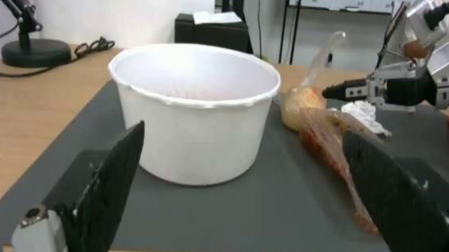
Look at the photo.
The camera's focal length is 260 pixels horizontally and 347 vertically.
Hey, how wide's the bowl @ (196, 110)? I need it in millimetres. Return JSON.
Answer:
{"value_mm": 179}
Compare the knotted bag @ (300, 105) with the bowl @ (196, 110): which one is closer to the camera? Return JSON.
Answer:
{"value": "bowl"}
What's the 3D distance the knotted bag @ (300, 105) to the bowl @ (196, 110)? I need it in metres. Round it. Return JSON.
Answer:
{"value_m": 0.24}
